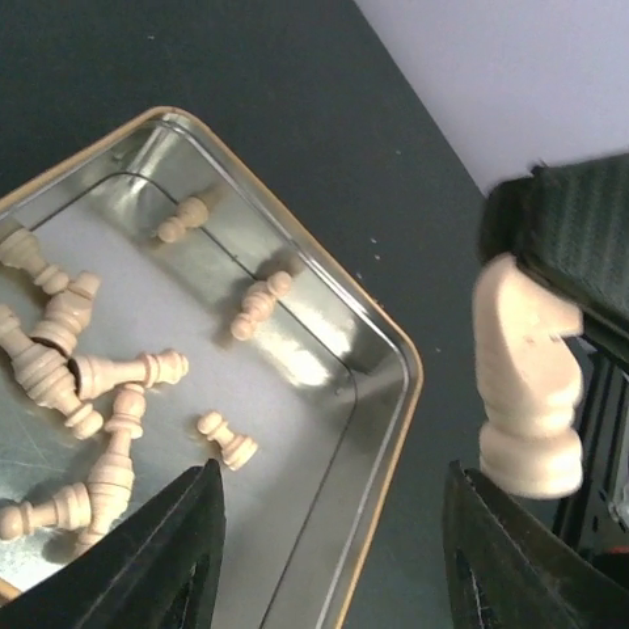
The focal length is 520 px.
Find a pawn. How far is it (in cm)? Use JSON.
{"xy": [239, 448], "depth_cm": 22.9}
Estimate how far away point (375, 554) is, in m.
0.278
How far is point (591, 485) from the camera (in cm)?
44.2
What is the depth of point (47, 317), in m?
0.197
